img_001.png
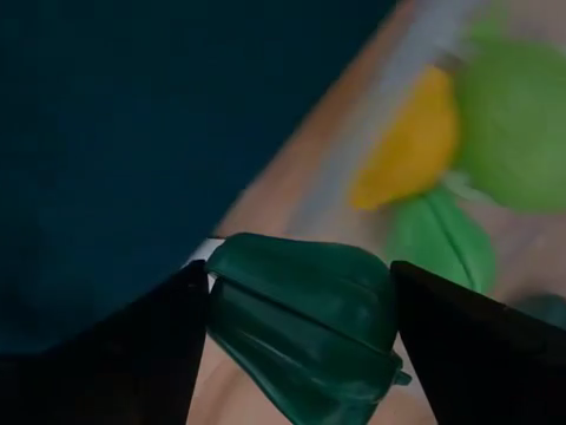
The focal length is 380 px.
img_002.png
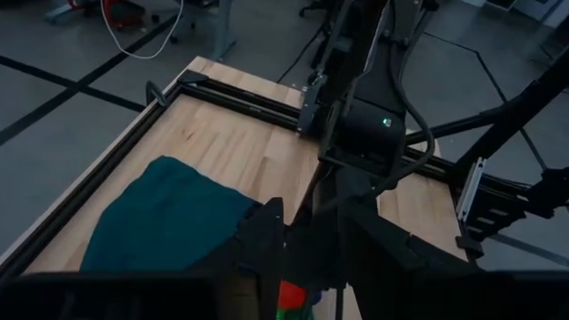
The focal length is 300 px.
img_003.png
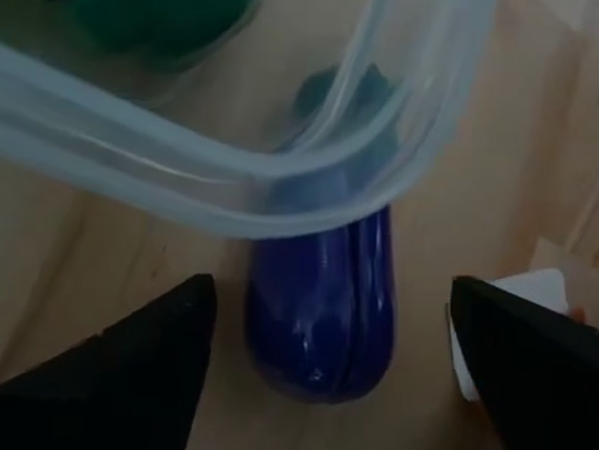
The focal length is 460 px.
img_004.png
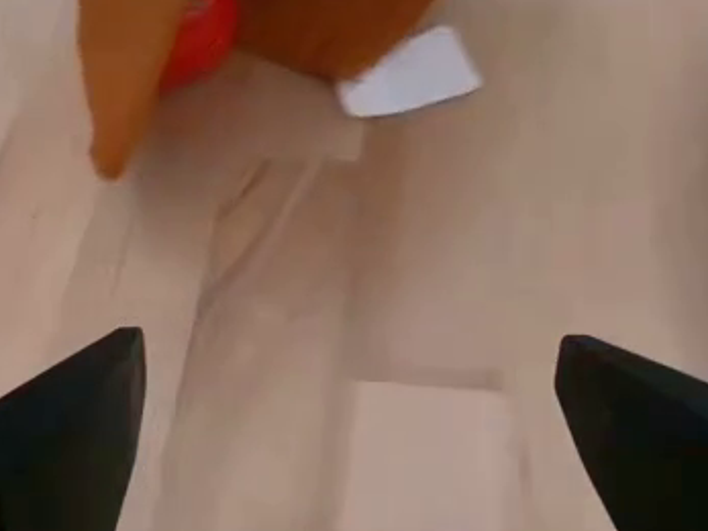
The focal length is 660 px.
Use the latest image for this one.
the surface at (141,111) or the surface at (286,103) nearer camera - the surface at (141,111)
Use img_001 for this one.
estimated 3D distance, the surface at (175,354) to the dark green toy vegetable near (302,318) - 0.030 m
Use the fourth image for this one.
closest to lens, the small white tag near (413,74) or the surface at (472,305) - the surface at (472,305)
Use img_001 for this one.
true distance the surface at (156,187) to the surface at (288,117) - 0.069 m
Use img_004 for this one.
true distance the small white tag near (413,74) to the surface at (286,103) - 0.048 m
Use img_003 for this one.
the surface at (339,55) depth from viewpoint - 0.124 m
